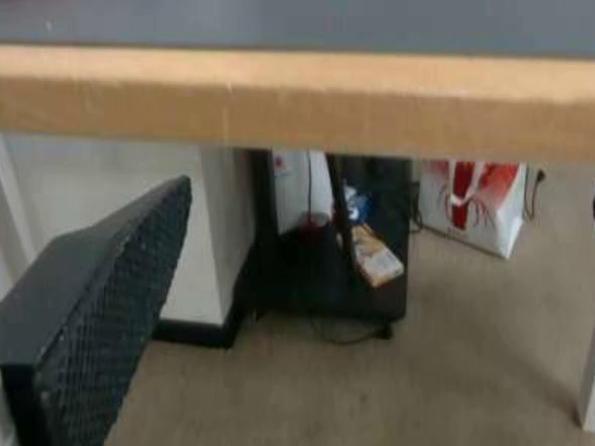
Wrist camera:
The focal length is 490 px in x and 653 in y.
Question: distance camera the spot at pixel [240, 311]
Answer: about 1232 millimetres

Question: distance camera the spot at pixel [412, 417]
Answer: about 1009 millimetres

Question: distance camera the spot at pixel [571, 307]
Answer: about 1189 millimetres

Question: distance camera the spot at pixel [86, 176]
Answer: about 1087 millimetres

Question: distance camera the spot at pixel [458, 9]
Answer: about 255 millimetres

